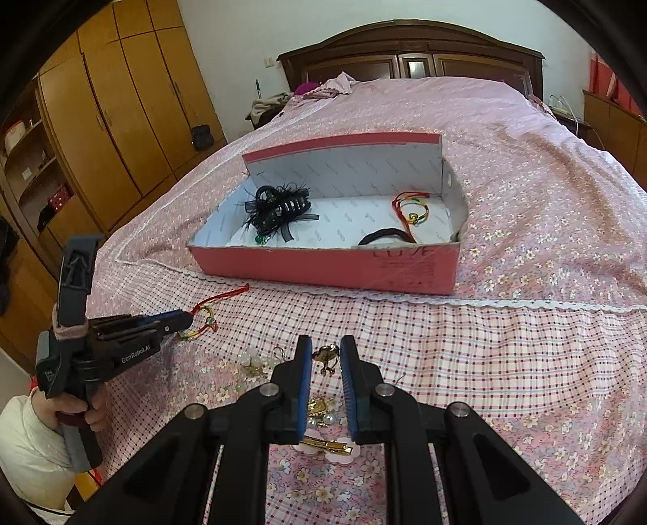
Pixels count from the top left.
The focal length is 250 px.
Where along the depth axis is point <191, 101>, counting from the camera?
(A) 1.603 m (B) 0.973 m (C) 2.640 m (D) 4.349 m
A
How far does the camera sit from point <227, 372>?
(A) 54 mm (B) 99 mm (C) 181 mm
C
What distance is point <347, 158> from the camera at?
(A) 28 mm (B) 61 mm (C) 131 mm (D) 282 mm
D
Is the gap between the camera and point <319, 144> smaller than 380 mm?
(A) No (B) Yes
B
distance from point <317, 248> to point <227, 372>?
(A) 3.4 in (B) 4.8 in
B
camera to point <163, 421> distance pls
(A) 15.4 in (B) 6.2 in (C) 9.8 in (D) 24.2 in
B
